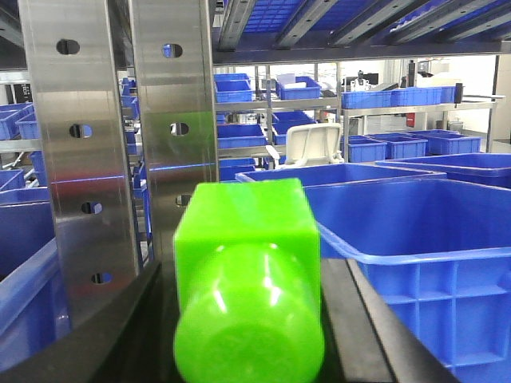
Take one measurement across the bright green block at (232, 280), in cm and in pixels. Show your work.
True size ≈ 3.2 cm
Edge pixels: (176, 280), (320, 280)
Size in the image = 320 - 176 = 144 px
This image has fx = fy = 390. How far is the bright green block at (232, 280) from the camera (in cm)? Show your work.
Distance = focal length · true size / size in the image = 390 · 3.2 / 144 = 8.7 cm
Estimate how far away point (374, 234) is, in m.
0.678
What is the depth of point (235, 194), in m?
0.108
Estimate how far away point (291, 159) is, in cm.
234.2
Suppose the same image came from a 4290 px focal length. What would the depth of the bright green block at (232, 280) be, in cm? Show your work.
Distance = focal length · true size / size in the image = 4290 · 3.2 / 144 = 95.3 cm
